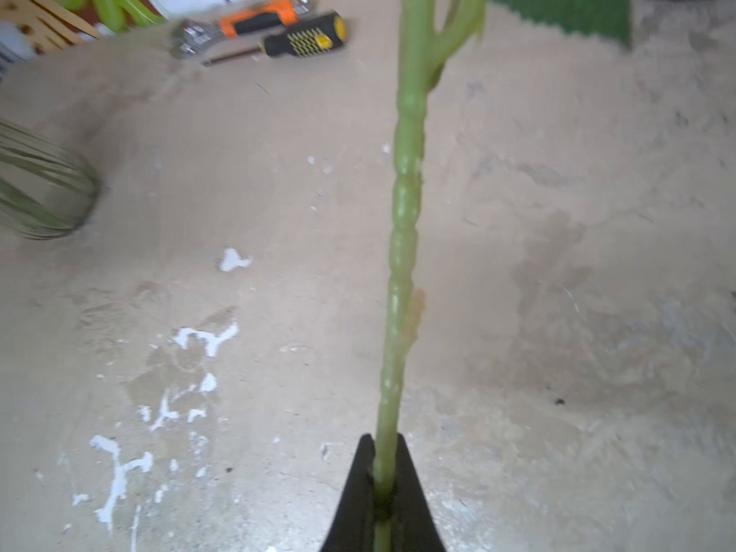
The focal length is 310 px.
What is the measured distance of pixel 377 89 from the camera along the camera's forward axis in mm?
287

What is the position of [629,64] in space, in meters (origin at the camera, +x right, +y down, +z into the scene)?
(0.194, -0.146, 0.221)

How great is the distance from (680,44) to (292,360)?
1.170ft

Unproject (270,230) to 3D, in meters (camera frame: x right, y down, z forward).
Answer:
(-0.086, -0.038, 0.279)

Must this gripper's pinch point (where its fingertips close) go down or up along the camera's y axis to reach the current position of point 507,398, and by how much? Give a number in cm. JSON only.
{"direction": "down", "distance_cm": 2.0}

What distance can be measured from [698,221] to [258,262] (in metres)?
0.312

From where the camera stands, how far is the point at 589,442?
0.170 m

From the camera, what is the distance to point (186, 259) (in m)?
0.299

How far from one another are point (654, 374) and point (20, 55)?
0.979 m

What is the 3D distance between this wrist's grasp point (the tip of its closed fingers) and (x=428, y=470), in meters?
0.118

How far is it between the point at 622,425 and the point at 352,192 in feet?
0.762

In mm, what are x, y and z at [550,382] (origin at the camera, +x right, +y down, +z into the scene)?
(110, 60, 183)

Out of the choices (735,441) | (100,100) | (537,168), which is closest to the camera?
(735,441)

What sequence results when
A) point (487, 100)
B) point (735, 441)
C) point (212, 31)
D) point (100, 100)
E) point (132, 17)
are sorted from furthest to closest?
point (132, 17) → point (100, 100) → point (212, 31) → point (487, 100) → point (735, 441)

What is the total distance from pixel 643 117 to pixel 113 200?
1.646 ft

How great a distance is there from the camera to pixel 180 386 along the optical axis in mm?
263

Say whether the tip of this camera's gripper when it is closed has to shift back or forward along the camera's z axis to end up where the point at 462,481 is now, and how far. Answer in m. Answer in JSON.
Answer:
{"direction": "forward", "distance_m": 0.088}

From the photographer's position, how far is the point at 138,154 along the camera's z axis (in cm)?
36.9

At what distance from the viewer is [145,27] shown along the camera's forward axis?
17.73 inches

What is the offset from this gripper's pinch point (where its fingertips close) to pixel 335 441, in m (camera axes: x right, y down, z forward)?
(-0.026, 0.055, 0.117)

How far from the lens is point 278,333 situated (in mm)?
248

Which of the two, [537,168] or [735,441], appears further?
[537,168]

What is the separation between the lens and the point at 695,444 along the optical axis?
0.156 m

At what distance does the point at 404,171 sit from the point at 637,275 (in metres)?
0.201

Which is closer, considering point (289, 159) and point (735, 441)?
point (735, 441)

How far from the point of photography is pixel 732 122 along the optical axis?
191 millimetres

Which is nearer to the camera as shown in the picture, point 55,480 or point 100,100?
point 55,480
